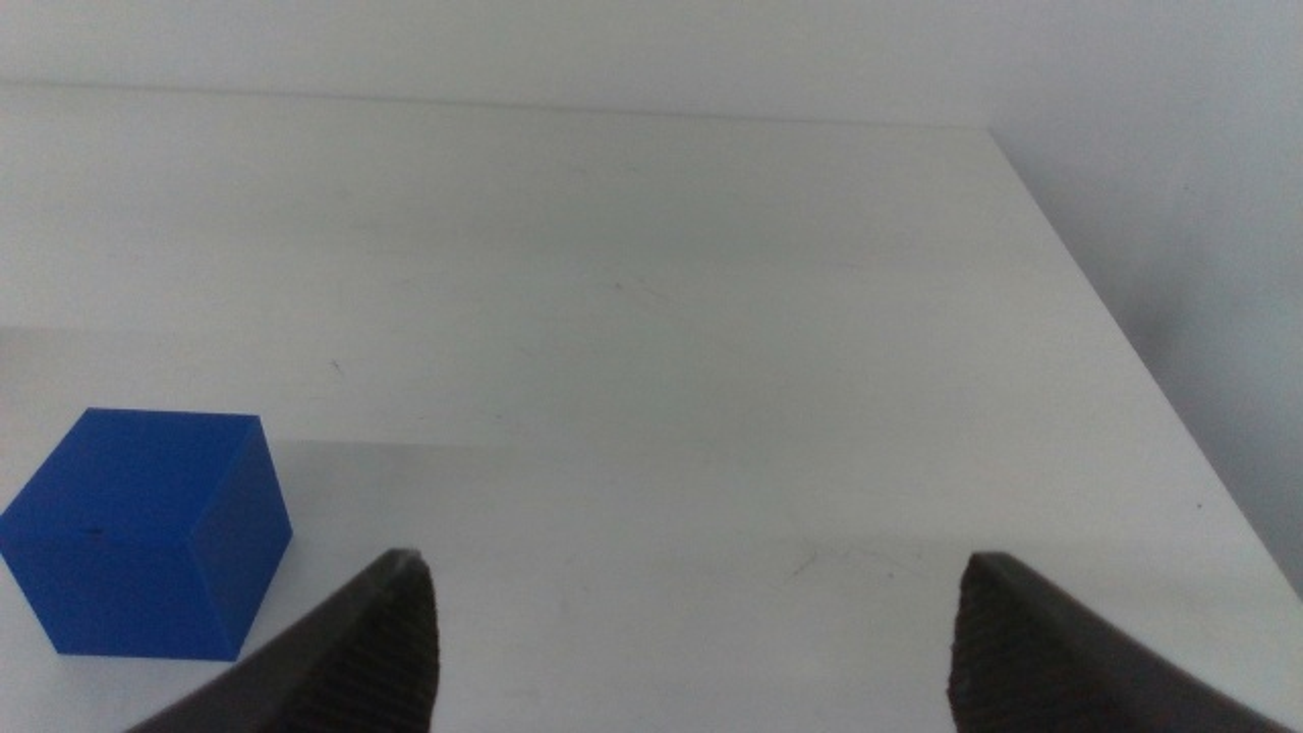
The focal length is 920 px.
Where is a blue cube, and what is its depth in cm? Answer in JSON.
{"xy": [149, 532], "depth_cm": 23.9}
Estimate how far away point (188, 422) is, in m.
0.272
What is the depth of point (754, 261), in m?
0.468
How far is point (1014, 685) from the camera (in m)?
0.100
